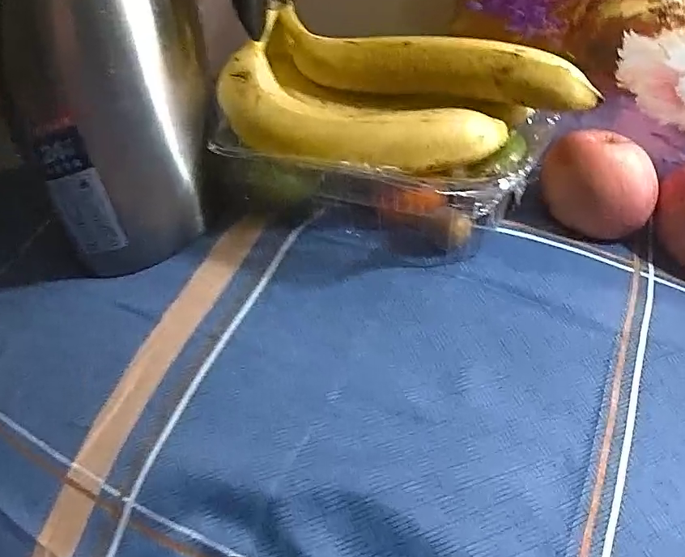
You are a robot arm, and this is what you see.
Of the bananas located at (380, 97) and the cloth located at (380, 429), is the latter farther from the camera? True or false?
false
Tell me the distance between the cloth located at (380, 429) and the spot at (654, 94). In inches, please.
~10.8 inches
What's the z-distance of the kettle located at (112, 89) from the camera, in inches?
~9.0 inches
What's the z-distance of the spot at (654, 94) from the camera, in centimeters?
~27.1 centimeters
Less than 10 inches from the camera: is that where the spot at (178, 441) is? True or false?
true
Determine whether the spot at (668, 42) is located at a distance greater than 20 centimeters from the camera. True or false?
true
